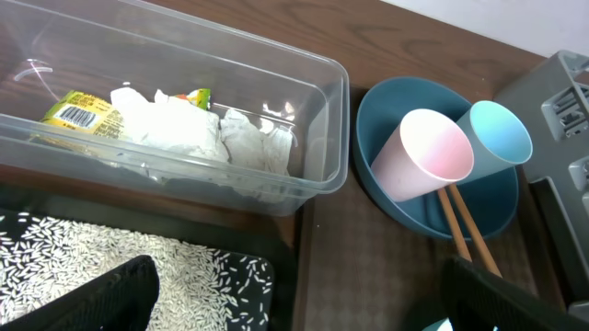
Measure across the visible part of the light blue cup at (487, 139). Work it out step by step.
Real size ≈ 7.5 cm
Edges: (475, 103), (498, 171)
Size in pixels = √((498 - 475)² + (171 - 103)²) = 72 px
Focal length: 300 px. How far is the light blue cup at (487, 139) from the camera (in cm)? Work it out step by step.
Depth = focal length × real size / size in pixels = 300 × 7.5 / 72 = 31.2 cm
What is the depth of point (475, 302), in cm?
7.8
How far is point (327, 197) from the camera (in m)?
0.315
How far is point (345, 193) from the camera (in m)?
0.323
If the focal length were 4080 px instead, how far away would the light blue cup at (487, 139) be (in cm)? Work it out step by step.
Depth = focal length × real size / size in pixels = 4080 × 7.5 / 72 = 425.0 cm
